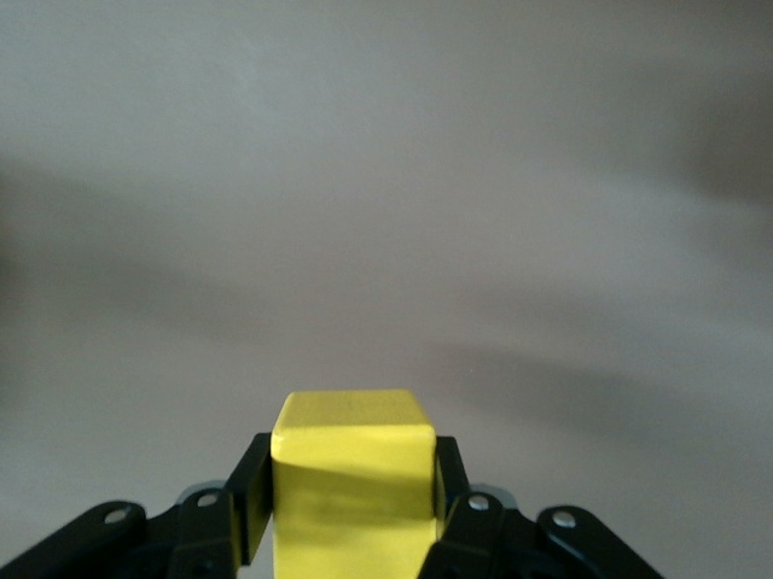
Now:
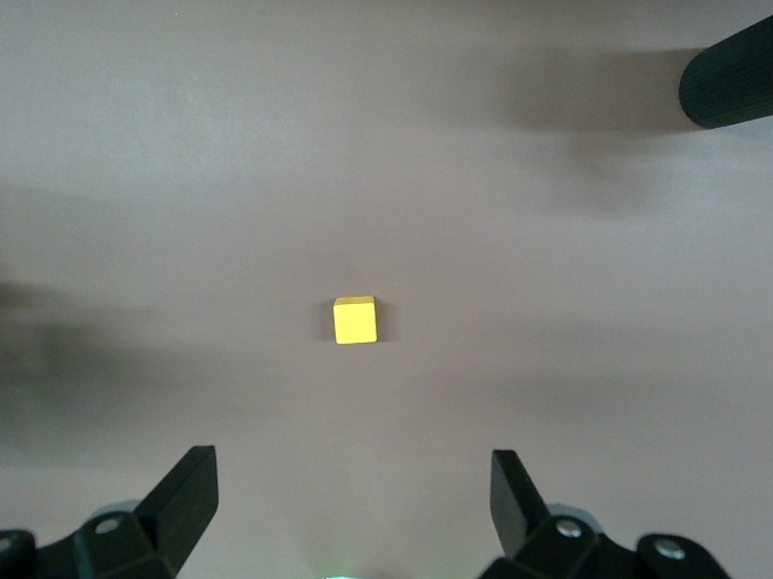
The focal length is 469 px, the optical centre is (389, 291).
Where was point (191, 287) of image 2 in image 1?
[199, 321]
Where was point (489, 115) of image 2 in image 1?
[657, 162]
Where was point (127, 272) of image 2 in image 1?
[121, 286]
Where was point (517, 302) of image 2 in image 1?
[631, 423]
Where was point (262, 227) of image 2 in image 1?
[304, 262]
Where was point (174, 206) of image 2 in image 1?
[192, 214]
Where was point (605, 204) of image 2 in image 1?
out of view
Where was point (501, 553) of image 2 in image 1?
on the gripper
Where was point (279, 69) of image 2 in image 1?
[365, 47]
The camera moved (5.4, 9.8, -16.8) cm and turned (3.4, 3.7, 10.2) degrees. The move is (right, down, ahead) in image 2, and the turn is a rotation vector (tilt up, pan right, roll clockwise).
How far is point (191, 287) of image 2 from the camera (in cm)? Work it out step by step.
Same point in image 1: (199, 321)
Lens distortion: small
With the camera's turn undone = (199, 321) rotated by (-3.4, -3.7, -10.2) degrees = (172, 387)
Parallax in y = 387 − 287 = 100 px
Pixels from centre = 387 − 291 = 96 px
Depth = (focal length × move down − pixels from centre × move ahead) ÷ parallax = (469 × 9.8 − 96 × (-16.8)) ÷ 100 = (4596.2 − (-1612.8)) ÷ 100 = 6209 ÷ 100 = 62.1 cm
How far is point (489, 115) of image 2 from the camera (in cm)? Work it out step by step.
Same point in image 1: (657, 162)
Lens distortion: small
With the camera's turn undone = (657, 162) rotated by (-3.4, -3.7, -10.2) degrees = (591, 155)
Parallax in x = 591 − 489 = 102 px
Pixels from centre = 591 − 389 = 202 px
Depth = (focal length × move right − pixels from centre × move ahead) ÷ parallax = (469 × 5.4 − 202 × (-16.8)) ÷ 102 = (2532.6 − (-3393.6)) ÷ 102 = 5926.2 ÷ 102 = 58.1 cm
